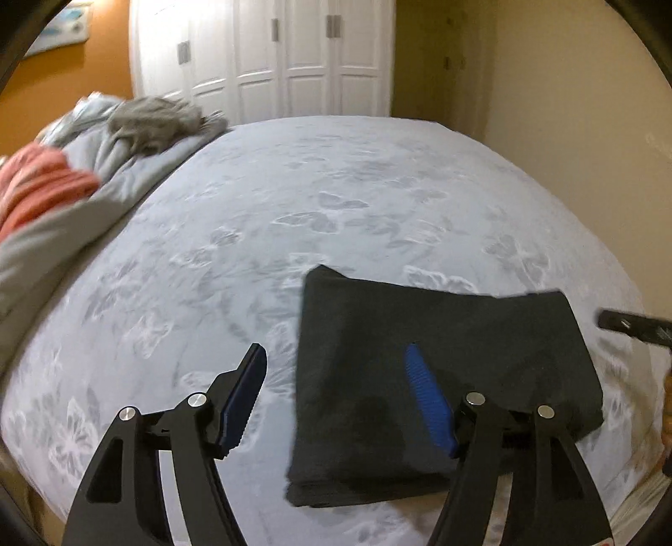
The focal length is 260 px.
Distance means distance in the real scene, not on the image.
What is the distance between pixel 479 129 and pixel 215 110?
111.78 inches

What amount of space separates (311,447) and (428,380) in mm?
105

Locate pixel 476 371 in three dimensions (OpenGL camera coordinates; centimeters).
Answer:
(11.6, -7.5, -18.6)

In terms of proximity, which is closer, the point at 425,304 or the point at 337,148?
the point at 425,304

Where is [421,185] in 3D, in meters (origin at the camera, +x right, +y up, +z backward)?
(0.190, 0.216, -0.537)

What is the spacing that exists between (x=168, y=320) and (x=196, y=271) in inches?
3.60

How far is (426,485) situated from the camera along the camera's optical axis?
122 millimetres

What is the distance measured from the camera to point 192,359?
0.231m

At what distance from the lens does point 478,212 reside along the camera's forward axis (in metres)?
0.455

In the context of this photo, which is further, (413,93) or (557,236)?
(413,93)

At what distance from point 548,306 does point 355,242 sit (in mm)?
274

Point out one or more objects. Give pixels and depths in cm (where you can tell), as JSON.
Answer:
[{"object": "black pants", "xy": [441, 378], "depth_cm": 8.5}, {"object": "beige wall", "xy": [566, 105]}, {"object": "bed", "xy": [336, 189], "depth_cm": 51.3}]

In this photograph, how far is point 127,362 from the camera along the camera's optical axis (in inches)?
8.61

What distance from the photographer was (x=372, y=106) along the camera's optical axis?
5.926ft

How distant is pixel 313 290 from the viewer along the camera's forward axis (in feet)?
0.847

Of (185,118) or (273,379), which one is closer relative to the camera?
(273,379)

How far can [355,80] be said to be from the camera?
1.642 metres

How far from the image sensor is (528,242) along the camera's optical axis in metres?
0.385
